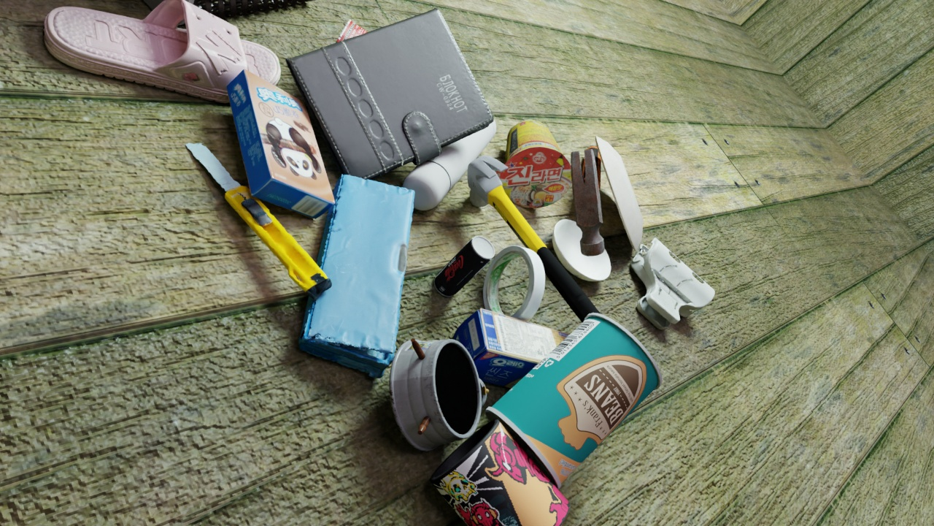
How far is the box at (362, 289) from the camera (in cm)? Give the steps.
Edge pixels: (383, 182), (340, 365)
Physical size across the line of sight ≈ 19.2 cm
Size in the image = √((383 − 340)² + (365 − 182)²) = 188 px
Focal length ≈ 670 px
Distance from the camera = focal length × physical size ÷ size in the image = 670 × 19.2 ÷ 188 = 68.4 cm
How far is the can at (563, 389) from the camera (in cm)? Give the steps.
Edge pixels: (526, 444), (638, 340)
Physical size across the line of sight ≈ 14.9 cm
Size in the image = √((638 − 526)² + (444 − 340)²) = 153 px
Distance from the camera = focal length × physical size ÷ size in the image = 670 × 14.9 ÷ 153 = 65.2 cm
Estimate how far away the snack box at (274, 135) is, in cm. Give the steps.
Edge pixels: (252, 73), (294, 211)
Physical size across the line of sight ≈ 15.3 cm
Size in the image = √((294 − 252)² + (211 − 73)²) = 144 px
Distance from the camera = focal length × physical size ÷ size in the image = 670 × 15.3 ÷ 144 = 71.2 cm
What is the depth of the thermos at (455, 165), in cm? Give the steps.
Edge pixels: (414, 204), (495, 123)
Physical size across the line of sight ≈ 15.2 cm
Size in the image = √((495 − 414)² + (204 − 123)²) = 115 px
Distance from the camera = focal length × physical size ÷ size in the image = 670 × 15.2 ÷ 115 = 88.6 cm
